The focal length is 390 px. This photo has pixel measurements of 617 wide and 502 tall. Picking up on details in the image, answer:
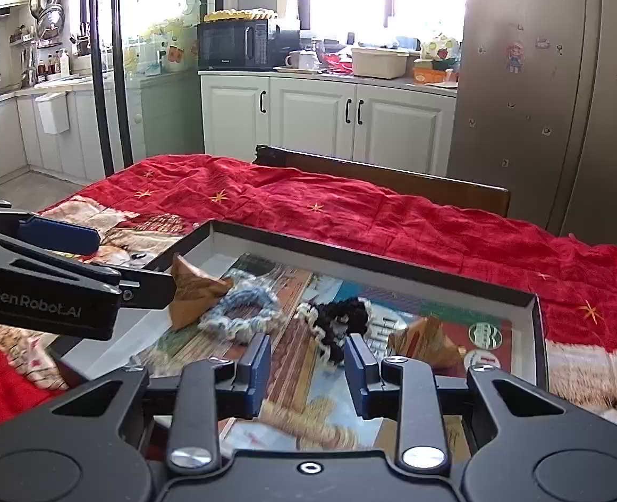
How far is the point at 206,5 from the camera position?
197.8 centimetres

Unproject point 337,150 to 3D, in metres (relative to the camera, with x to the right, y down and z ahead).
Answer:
(0.135, -0.473, 1.822)

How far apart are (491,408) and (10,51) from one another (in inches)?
173.36

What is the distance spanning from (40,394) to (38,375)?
0.022 meters

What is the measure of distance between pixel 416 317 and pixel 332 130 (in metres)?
1.590

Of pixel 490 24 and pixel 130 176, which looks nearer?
pixel 130 176

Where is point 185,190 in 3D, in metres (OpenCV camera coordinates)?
(-0.174, -0.085, 0.539)

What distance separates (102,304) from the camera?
0.132 meters

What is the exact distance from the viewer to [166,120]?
2078 mm

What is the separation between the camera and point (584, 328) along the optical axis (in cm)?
30.3

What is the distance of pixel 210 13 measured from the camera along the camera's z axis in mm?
2010

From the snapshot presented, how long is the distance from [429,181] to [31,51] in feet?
12.818

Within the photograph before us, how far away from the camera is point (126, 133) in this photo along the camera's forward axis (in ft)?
5.750

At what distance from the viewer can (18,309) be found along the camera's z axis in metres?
0.106

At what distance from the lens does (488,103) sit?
3.649 feet

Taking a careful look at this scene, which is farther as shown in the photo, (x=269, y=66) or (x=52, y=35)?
(x=52, y=35)

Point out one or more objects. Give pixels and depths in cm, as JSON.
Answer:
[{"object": "black-and-white scrunchie", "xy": [337, 322], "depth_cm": 28.2}, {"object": "shallow black-rimmed box", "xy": [364, 259], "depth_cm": 34.8}, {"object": "blue knitted scrunchie", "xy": [241, 311], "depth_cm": 32.0}]

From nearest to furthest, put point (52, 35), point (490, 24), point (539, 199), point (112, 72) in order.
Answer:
point (490, 24) < point (539, 199) < point (112, 72) < point (52, 35)
